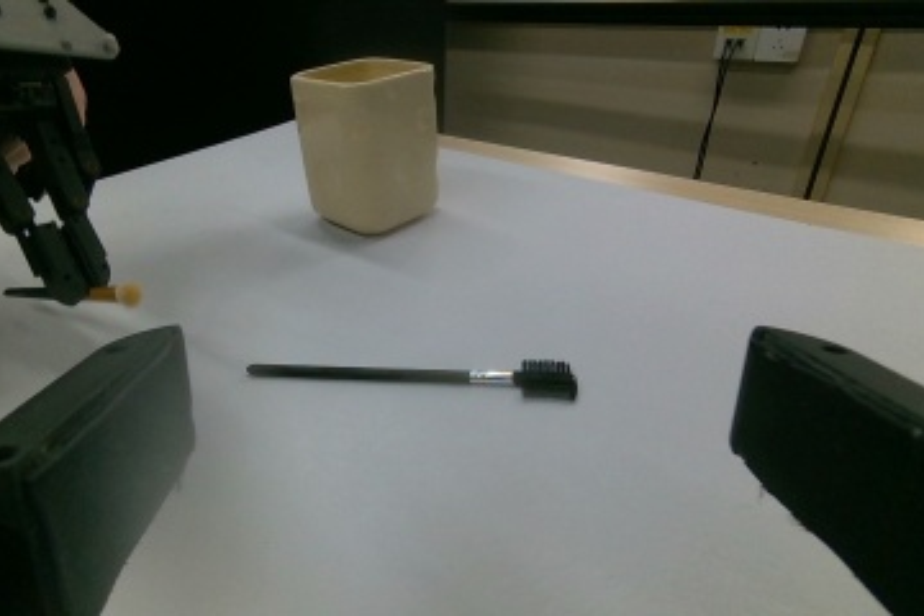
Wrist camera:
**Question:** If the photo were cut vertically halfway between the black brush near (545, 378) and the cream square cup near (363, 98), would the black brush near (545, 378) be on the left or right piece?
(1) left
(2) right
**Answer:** (2)

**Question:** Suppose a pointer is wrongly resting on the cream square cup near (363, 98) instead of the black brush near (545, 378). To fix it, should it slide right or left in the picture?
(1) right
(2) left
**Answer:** (1)

